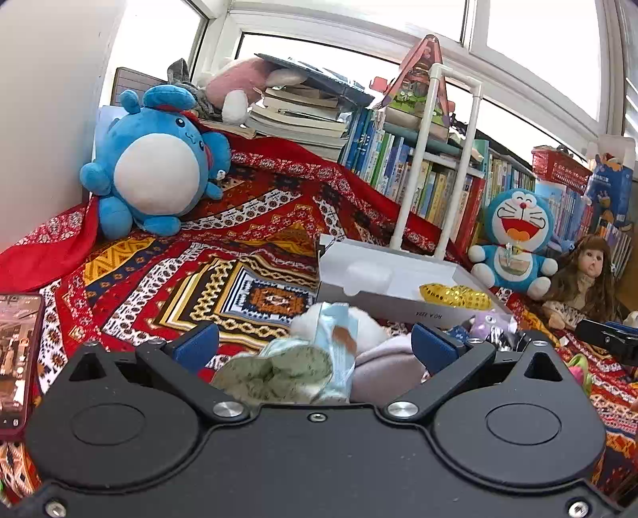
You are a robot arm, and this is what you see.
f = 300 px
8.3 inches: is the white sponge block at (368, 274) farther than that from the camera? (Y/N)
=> Y
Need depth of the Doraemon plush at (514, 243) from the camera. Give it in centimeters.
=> It's 55.0 centimeters away.
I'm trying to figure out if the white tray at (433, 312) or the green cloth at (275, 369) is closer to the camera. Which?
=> The green cloth is in front.
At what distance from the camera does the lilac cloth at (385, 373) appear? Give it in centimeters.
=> 21.3 centimeters, roughly.
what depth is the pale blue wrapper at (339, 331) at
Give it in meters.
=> That's 0.226 meters.
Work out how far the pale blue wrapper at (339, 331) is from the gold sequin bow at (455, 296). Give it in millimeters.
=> Around 233 millimeters, point to point.
